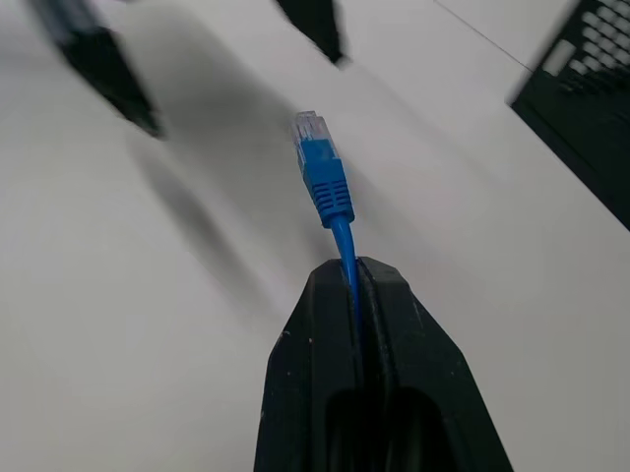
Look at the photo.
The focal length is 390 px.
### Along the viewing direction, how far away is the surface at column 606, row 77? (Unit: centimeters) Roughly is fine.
21 cm.

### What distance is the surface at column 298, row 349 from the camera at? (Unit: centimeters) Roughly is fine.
7 cm.

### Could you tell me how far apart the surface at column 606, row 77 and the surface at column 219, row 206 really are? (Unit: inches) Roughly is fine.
8 in.

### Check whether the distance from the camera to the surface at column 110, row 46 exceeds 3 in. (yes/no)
Yes.

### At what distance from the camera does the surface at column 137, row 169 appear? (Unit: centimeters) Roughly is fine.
19 cm.

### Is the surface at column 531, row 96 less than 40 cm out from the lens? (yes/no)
Yes.

